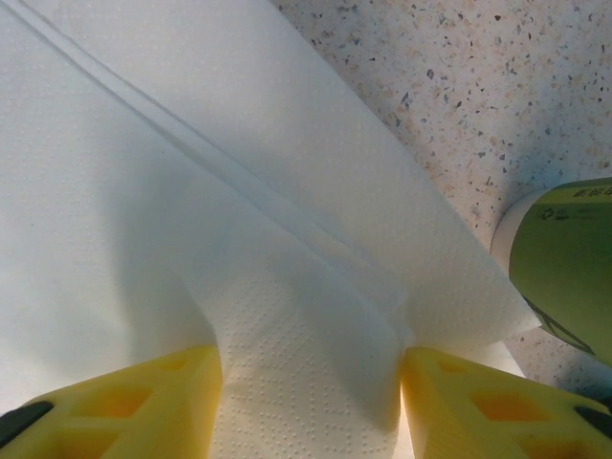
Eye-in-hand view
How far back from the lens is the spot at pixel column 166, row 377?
About 7.3 centimeters
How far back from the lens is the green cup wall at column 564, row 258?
About 12.8 centimeters
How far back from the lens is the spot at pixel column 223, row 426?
About 8.9 centimeters
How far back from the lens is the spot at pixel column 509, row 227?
About 15.8 centimeters
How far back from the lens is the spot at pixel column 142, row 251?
About 8.5 centimeters
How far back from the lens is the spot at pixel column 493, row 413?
About 7.1 centimeters
